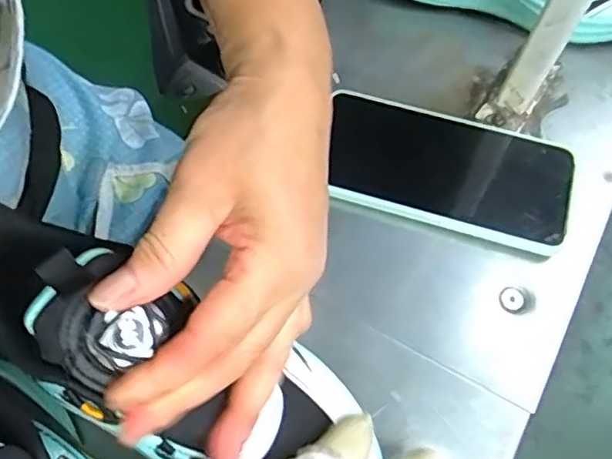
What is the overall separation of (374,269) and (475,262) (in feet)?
0.196

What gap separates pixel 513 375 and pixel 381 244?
103mm

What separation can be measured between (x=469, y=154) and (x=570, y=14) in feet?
0.348

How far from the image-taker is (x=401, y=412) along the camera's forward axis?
0.310 metres

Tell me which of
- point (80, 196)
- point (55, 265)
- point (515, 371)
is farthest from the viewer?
point (80, 196)

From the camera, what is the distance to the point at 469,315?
0.334 meters

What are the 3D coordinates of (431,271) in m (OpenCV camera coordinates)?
(0.074, 0.025, 0.344)

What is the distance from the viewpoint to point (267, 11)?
217mm

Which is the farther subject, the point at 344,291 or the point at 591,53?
the point at 591,53

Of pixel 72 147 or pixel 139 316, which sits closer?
pixel 139 316

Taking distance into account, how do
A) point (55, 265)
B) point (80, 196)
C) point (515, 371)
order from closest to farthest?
point (55, 265), point (515, 371), point (80, 196)

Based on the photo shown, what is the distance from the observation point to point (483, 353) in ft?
1.066

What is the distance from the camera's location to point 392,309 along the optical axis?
33.6cm

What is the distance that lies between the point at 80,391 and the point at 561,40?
0.979ft

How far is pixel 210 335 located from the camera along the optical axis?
20.2 cm

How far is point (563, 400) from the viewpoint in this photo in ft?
1.089

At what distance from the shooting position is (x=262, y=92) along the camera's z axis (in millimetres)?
210

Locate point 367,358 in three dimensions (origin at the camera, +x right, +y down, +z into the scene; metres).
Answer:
(0.034, 0.072, 0.324)

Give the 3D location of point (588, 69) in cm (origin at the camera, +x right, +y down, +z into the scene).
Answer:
(19.6, -11.1, 40.5)

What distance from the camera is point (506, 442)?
0.990 feet

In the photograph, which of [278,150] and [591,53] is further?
[591,53]

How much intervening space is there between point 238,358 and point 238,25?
127mm

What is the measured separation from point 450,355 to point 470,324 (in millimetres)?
22
